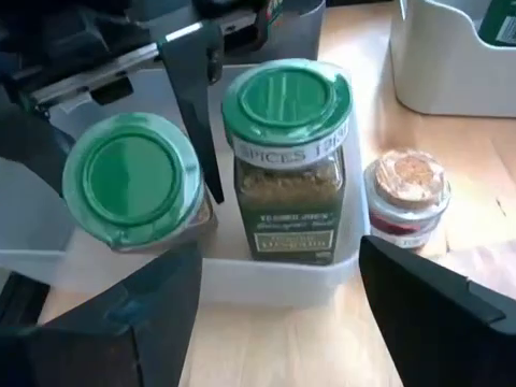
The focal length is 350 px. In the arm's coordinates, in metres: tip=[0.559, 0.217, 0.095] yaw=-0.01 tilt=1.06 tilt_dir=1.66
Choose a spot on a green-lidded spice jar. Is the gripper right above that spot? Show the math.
Green-lidded spice jar: pixel (287, 102)
Where the gripper would land: (296, 340)
Offset right in the image ≈ 0.006 m, after correcting for the viewing angle (in raw pixels, the point is left of the landing spot)
Offset up in the image ≈ 0.040 m
Image right, in the arm's axes = (cos(yaw), sin(yaw)) = (cos(-0.01), sin(-0.01)) = (1.000, -0.010)
Image up, in the arm's axes = (-sin(yaw), cos(yaw)) = (0.010, 1.000)
Move = offset right * image right + offset up * image up = 0.006 * (1.000, -0.010) + 0.040 * (0.010, 1.000) = (0.006, 0.040) m
Goal = tip + move = (0.559, 0.217) + (0.006, 0.040) = (0.565, 0.257) m
Distance to move = sqrt(0.006^2 + 0.040^2) = 0.040 m
Lined up (within 0.02 m)? 0.040 >= 0.02, so no
